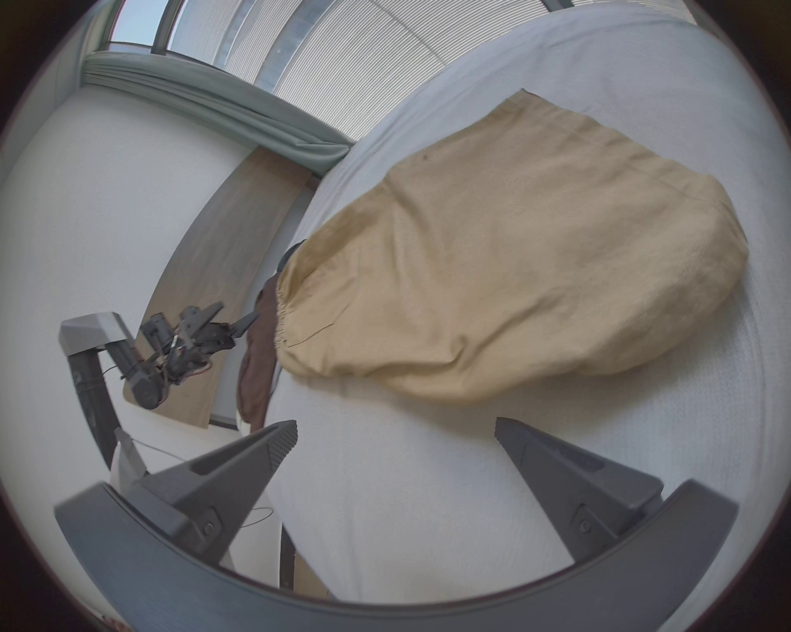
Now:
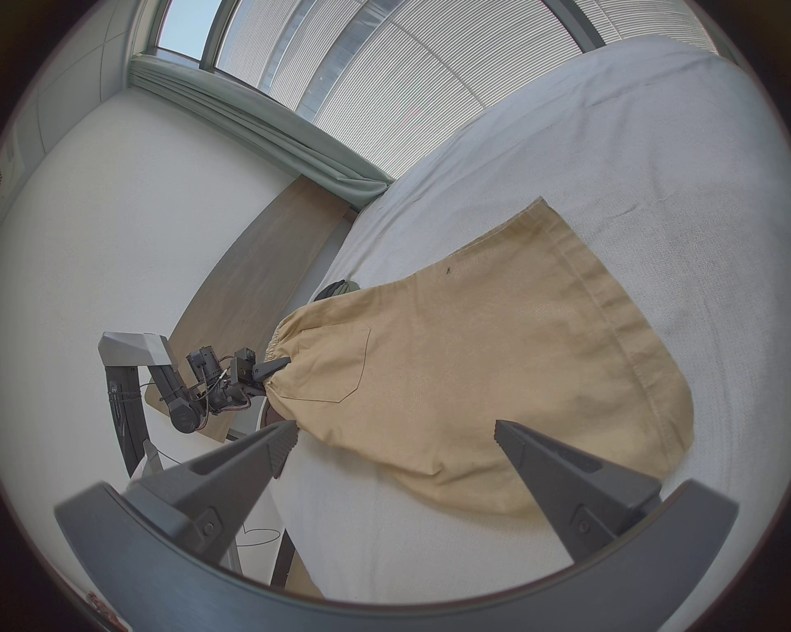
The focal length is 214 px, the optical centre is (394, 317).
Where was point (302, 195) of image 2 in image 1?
[261, 165]
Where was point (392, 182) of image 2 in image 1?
[354, 143]
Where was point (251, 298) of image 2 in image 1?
[216, 275]
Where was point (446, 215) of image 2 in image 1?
[403, 156]
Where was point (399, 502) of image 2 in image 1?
[363, 441]
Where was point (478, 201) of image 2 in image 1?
[433, 136]
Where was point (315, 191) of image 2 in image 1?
[275, 161]
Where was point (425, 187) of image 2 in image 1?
[385, 140]
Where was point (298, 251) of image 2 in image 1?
[260, 223]
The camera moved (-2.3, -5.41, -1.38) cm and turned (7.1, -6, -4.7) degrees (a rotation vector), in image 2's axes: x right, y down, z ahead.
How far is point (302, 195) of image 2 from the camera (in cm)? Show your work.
In image 1: (261, 165)
Lens distortion: too large to triangulate
Estimated depth ≈ 113.7 cm
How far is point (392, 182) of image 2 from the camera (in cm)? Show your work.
In image 1: (354, 143)
Lens distortion: too large to triangulate
Estimated depth ≈ 113.1 cm
